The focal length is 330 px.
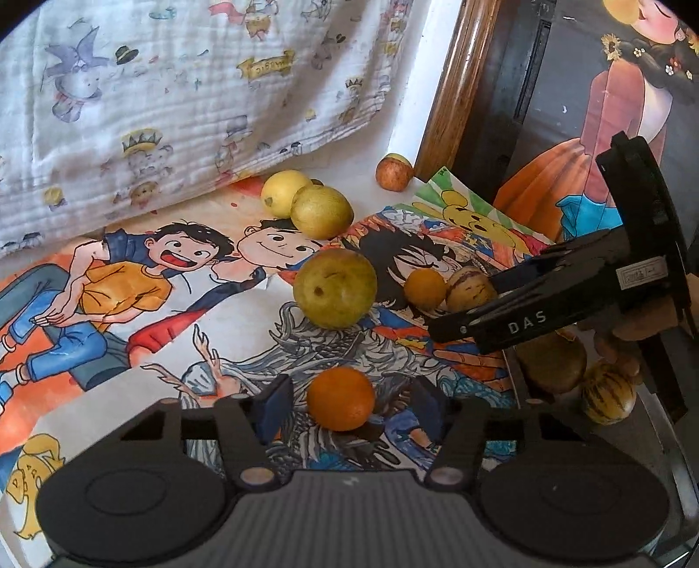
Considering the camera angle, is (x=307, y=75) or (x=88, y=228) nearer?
(x=88, y=228)

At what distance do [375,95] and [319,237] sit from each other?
290 mm

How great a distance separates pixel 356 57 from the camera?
340mm

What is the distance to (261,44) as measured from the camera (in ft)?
0.698

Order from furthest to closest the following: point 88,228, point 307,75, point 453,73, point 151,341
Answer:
1. point 453,73
2. point 307,75
3. point 88,228
4. point 151,341

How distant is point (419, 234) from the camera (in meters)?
0.397

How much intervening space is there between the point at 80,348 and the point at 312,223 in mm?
224

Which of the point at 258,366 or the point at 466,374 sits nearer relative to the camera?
the point at 258,366

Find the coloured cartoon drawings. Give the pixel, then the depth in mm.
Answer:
(184, 279), 217 mm

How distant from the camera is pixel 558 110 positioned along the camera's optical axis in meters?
0.571

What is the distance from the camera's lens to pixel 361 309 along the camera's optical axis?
196 millimetres

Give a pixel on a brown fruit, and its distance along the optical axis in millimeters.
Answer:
(552, 362), 193 millimeters

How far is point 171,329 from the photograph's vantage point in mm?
176

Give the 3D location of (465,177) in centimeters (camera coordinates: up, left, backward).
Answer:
(33.2, -30.0, -77.6)

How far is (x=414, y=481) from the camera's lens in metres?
0.058

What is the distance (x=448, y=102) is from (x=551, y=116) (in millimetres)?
320

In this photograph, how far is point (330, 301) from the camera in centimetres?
18.6

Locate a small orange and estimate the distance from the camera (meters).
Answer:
[340, 399], 0.144 meters

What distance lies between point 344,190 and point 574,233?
629mm

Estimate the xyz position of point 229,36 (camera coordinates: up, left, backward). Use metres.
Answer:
(0.218, 0.100, -0.184)
